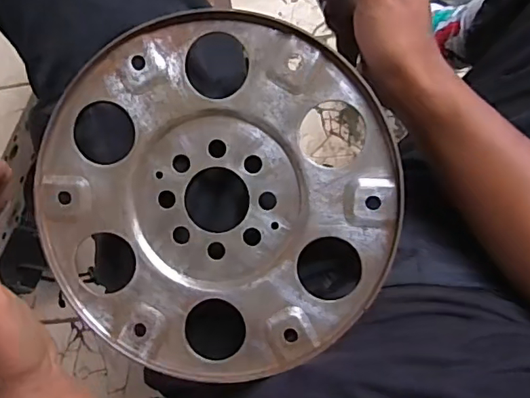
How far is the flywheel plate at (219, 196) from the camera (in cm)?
37.7
